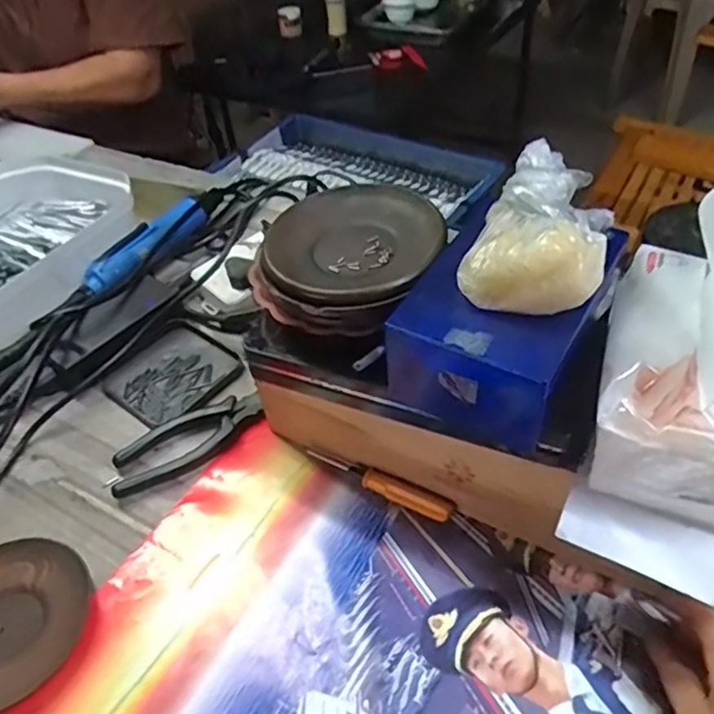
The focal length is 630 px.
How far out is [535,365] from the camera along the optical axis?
0.990 feet

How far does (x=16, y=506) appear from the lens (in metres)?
0.492

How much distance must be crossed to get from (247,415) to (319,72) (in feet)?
3.662

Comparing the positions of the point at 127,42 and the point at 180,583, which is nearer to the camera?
the point at 180,583

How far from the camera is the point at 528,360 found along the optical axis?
305mm

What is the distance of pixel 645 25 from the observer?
2.242 m

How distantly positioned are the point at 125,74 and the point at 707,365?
3.577ft

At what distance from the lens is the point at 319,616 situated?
41.5 centimetres

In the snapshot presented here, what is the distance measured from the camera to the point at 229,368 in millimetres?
593

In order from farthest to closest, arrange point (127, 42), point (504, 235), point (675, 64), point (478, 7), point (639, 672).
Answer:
1. point (675, 64)
2. point (478, 7)
3. point (127, 42)
4. point (639, 672)
5. point (504, 235)

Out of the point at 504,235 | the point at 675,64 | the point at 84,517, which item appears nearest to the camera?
the point at 504,235

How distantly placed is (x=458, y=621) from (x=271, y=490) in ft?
0.549

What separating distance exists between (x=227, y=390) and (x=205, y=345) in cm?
6.9

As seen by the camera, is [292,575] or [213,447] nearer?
[292,575]

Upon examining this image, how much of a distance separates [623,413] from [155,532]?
34.0 cm

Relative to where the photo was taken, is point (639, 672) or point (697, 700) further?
point (639, 672)

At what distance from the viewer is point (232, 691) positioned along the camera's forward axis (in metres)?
0.385

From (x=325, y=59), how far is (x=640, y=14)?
145.0 centimetres

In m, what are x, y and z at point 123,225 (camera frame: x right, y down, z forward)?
(-0.255, -0.144, 0.687)

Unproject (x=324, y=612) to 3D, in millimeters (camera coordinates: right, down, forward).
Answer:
(-21, 169, 416)

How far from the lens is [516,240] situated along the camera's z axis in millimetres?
312

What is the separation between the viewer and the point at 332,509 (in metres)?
0.471

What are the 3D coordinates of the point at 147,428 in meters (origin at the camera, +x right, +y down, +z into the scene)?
(-0.180, 0.061, 0.541)
